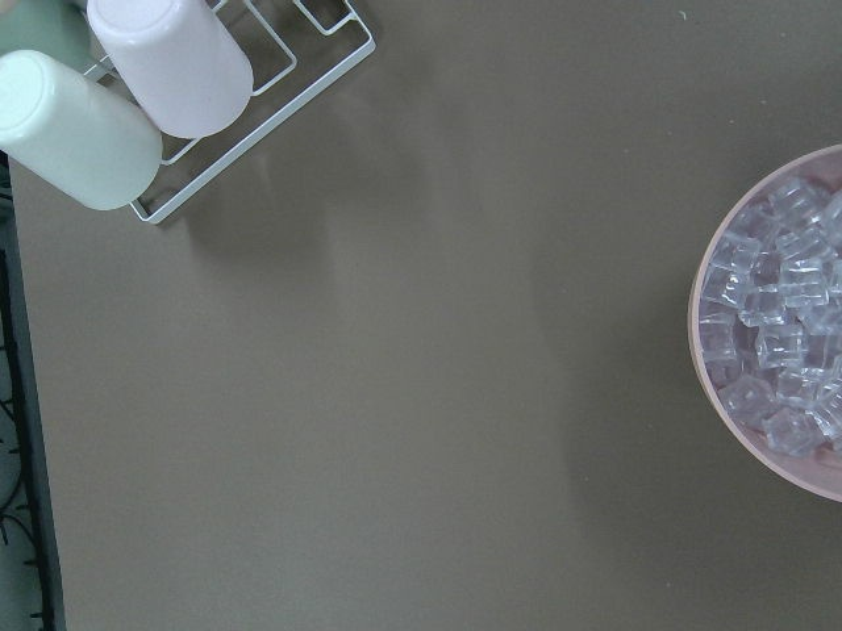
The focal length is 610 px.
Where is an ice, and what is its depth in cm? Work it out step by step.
Location: (793, 434)
Opposite edges: (777, 411), (806, 455)
Span in pixels = √((806 - 777)² + (455 - 411)²) = 53 px
Real span ≈ 3.1 cm
Depth = focal length × real span / span in pixels = 610 × 3.1 / 53 = 35.7 cm
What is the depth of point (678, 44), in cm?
43.8
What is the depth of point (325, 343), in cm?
46.9
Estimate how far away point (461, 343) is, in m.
0.455
